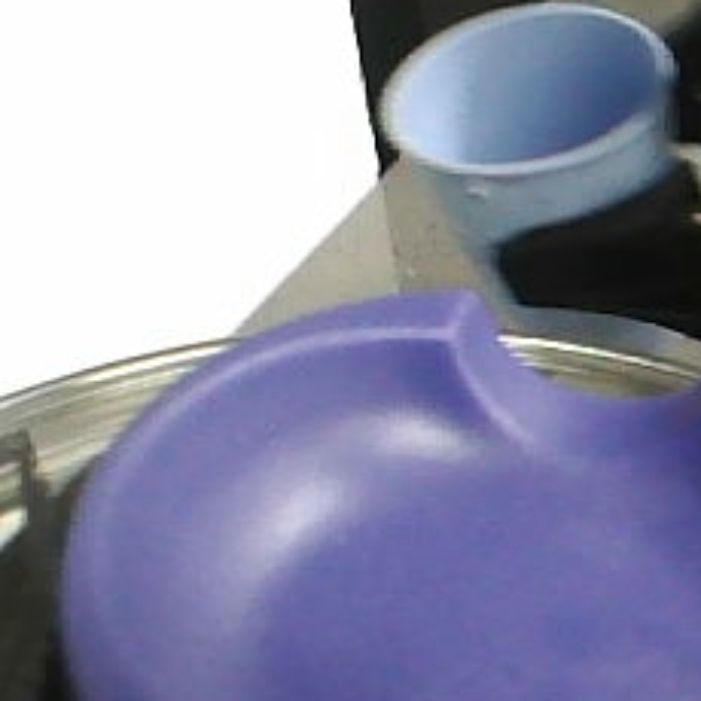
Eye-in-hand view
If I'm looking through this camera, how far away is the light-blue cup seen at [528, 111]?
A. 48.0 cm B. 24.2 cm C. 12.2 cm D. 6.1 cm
A. 48.0 cm

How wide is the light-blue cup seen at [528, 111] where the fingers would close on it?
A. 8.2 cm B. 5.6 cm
A. 8.2 cm

